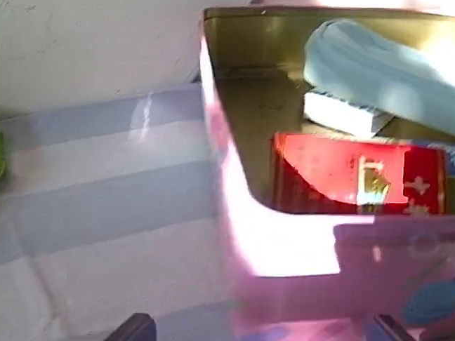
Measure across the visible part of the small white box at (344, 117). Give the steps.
True size ≈ 5.9 cm
Opposite edges: (304, 104), (380, 129)
Apparent size = √((380 − 304)² + (129 − 104)²) = 80 px
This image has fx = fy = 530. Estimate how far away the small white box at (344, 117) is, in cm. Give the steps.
Distance = focal length × true size ÷ apparent size = 530 × 5.9 ÷ 80 = 39.1 cm
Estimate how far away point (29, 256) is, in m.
0.249
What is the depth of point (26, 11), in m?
0.341
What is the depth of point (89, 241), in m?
0.263
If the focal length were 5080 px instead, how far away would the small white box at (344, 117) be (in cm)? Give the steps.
Distance = focal length × true size ÷ apparent size = 5080 × 5.9 ÷ 80 = 374.6 cm
